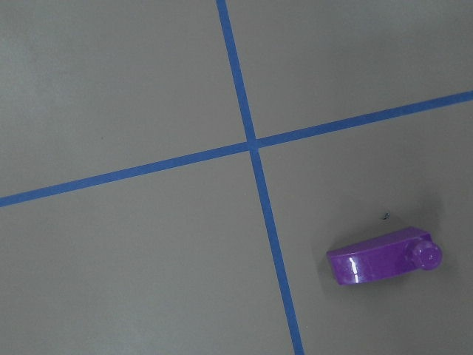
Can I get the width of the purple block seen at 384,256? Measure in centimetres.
4.4

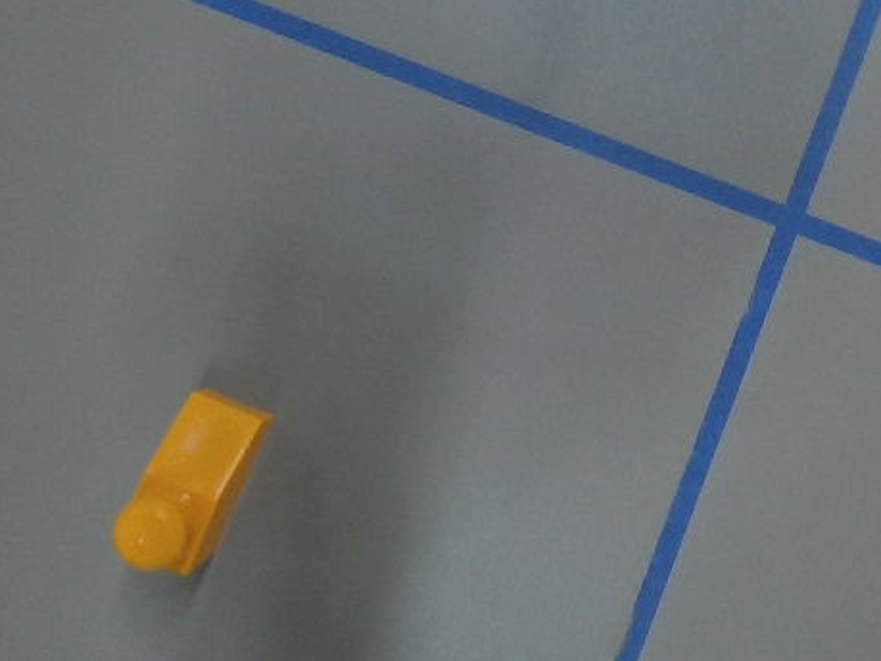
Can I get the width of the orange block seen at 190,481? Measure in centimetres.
3.7

